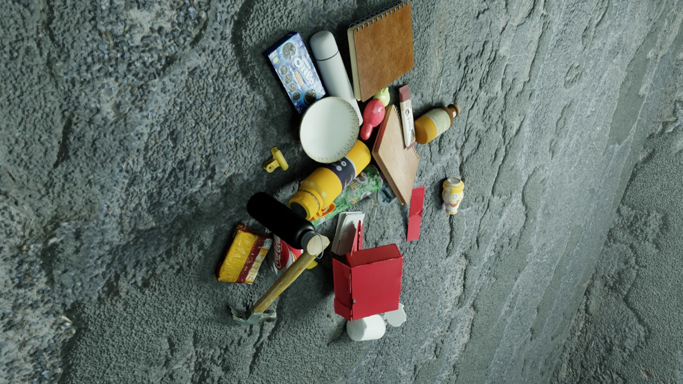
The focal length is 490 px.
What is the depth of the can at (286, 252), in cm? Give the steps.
Edges: (276, 235), (276, 274)
Physical size across the view ≈ 8.6 cm
Size in the image = 274 − 235 = 39 px
Distance = focal length × physical size / size in the image = 490 × 8.6 / 39 = 108.1 cm
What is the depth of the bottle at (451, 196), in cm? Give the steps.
Edges: (453, 177), (451, 214)
Physical size across the view ≈ 11.3 cm
Size in the image = √((453 − 451)² + (214 − 177)²) = 37 px
Distance = focal length × physical size / size in the image = 490 × 11.3 / 37 = 149.6 cm
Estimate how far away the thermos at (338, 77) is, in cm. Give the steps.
Edges: (326, 30), (360, 124)
Physical size across the view ≈ 21.4 cm
Size in the image = √((360 − 326)² + (124 − 30)²) = 100 px
Distance = focal length × physical size / size in the image = 490 × 21.4 / 100 = 104.9 cm
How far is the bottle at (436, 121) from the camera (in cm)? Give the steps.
Edges: (415, 137), (459, 107)
Physical size across the view ≈ 14.3 cm
Size in the image = √((459 − 415)² + (137 − 107)²) = 53 px
Distance = focal length × physical size / size in the image = 490 × 14.3 / 53 = 132.2 cm
